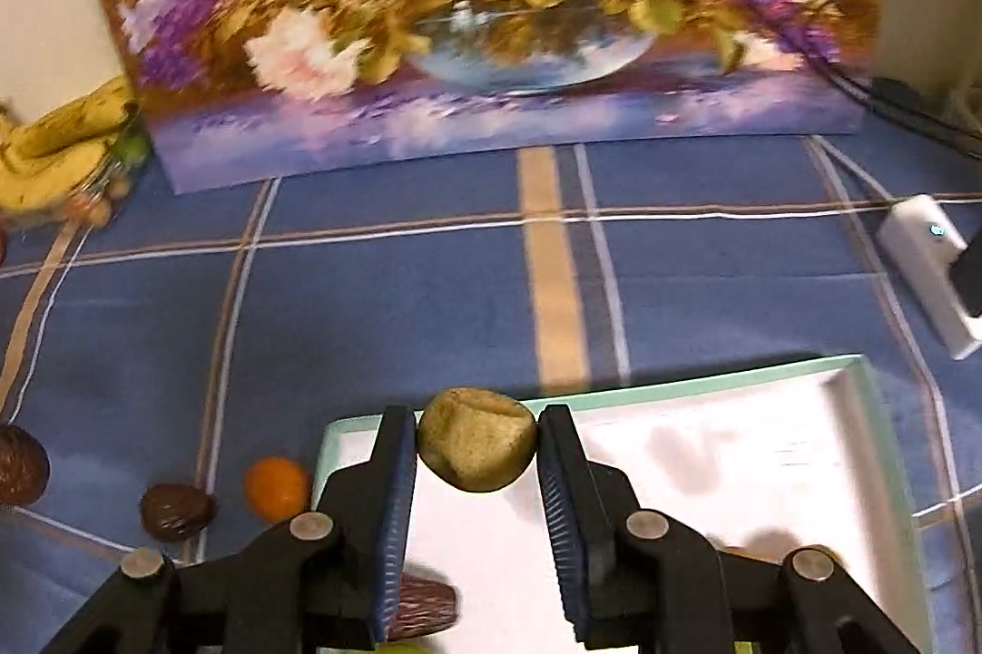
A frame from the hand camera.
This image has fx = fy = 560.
Would tapping the small orange at (x=279, y=488) from the left move it closer to the middle of the image?
[A] no
[B] yes
B
If the small orange at (x=279, y=488) were nudged slightly rightward in the image, would it get farther sideways from the yellowish-brown round fruit at (x=475, y=434)?
[A] no
[B] yes
A
If pixel size alone were used to judge real size, would that method overestimate or underestimate the small orange at (x=279, y=488) relative to the yellowish-brown round fruit at (x=475, y=434)?
[A] underestimate
[B] overestimate
A
